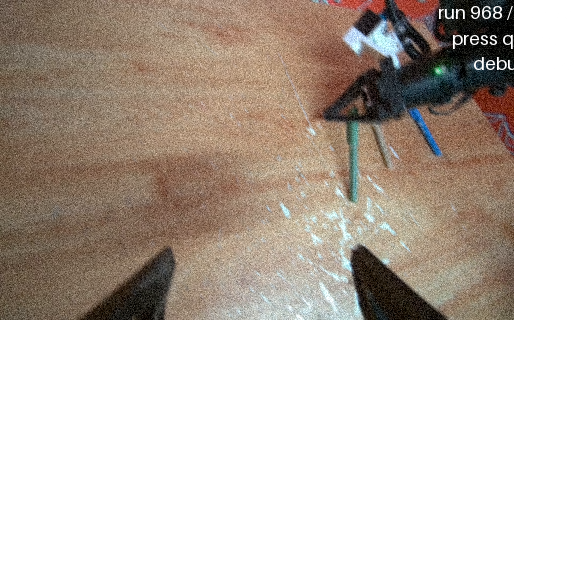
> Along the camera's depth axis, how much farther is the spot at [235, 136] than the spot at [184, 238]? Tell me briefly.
Roughly 2.6 inches.
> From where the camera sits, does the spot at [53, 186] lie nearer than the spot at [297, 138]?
yes
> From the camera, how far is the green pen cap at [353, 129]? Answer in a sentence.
I'd say 11.0 inches.
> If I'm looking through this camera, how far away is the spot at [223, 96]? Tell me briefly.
Looks like 11.8 inches.
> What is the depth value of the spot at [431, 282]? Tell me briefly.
About 10.7 inches.
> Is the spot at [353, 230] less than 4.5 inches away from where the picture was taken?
no
